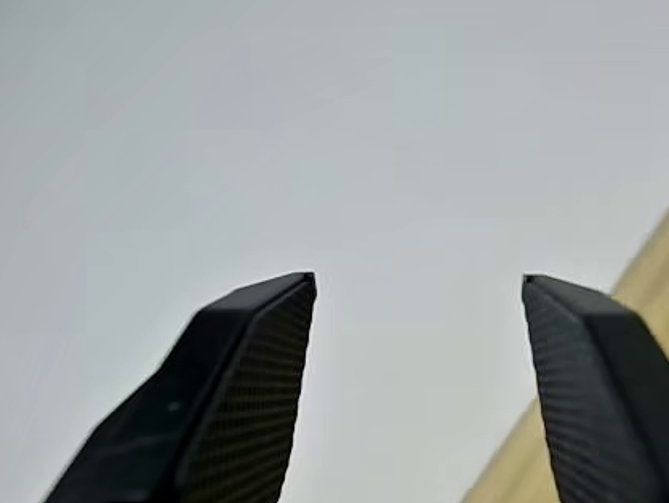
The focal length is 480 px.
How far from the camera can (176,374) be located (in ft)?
0.218

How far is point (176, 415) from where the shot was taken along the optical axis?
0.197ft

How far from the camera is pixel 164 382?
0.216 feet

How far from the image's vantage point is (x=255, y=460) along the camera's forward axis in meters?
0.073

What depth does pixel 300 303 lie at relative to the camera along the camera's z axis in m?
0.090

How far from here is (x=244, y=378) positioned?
6.8cm

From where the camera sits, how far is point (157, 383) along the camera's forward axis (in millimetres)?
66

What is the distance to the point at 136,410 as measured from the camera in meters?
0.063

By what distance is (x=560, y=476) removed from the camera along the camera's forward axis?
0.077m
